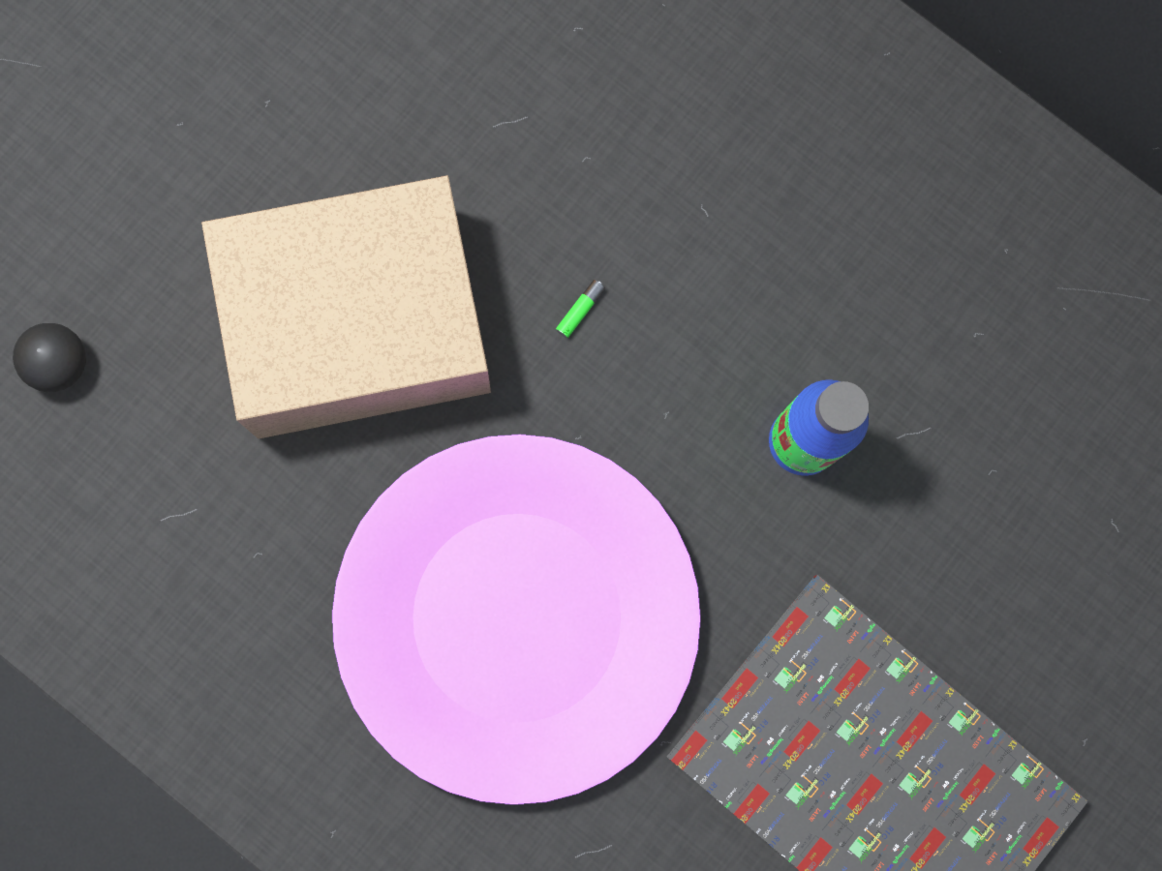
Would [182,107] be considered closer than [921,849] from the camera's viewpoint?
No

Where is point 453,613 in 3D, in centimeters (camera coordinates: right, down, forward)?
(-8.5, 11.9, 103.8)

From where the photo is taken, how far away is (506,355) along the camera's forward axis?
107.0cm

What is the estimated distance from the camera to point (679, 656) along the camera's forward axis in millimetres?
1023

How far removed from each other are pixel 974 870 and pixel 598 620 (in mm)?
295

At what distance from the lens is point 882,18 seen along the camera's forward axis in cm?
111.6

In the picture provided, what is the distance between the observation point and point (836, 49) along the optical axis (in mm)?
1112

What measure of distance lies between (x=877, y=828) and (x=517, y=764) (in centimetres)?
24.0

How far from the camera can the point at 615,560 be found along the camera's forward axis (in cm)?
104.4

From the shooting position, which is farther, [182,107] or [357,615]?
[182,107]

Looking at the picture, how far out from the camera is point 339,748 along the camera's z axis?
1026mm

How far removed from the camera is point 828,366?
42.35 inches

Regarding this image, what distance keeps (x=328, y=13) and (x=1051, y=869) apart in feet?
2.531

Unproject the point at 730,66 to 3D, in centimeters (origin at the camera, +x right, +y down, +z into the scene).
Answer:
(10.7, -26.4, 110.7)

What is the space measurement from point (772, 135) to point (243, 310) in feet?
1.285

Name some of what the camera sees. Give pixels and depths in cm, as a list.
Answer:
- box [346,308]: 99.1 cm
- bottle [819,427]: 94.7 cm

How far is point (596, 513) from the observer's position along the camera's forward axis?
104.5 cm
